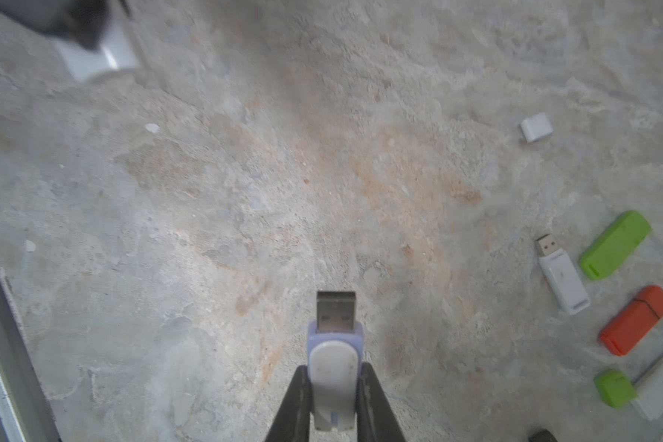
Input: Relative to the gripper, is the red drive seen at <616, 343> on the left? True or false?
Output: false
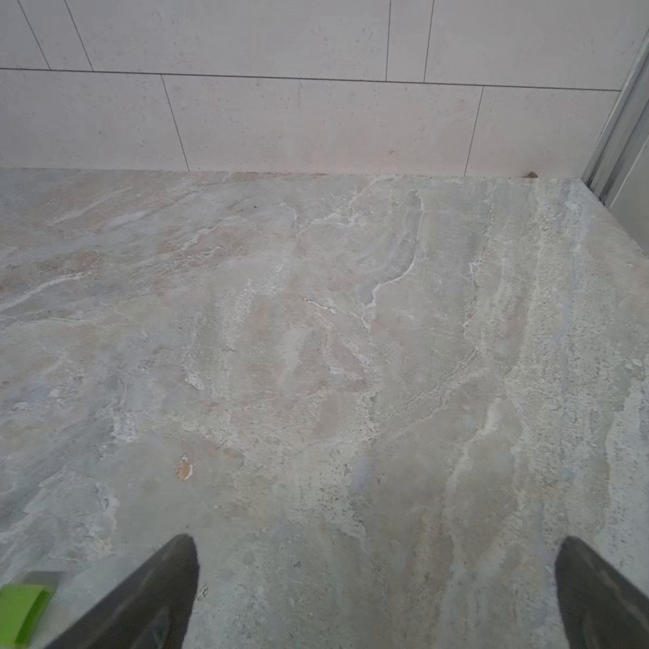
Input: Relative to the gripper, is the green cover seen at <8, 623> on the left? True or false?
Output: true
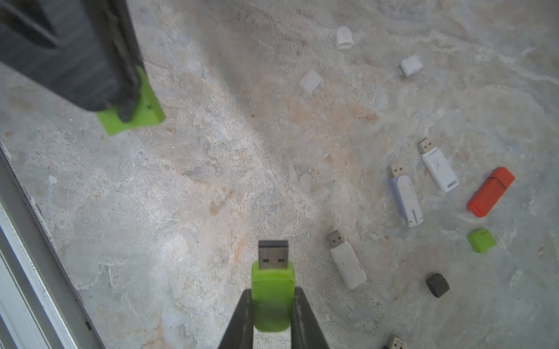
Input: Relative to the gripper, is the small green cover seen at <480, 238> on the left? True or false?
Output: false
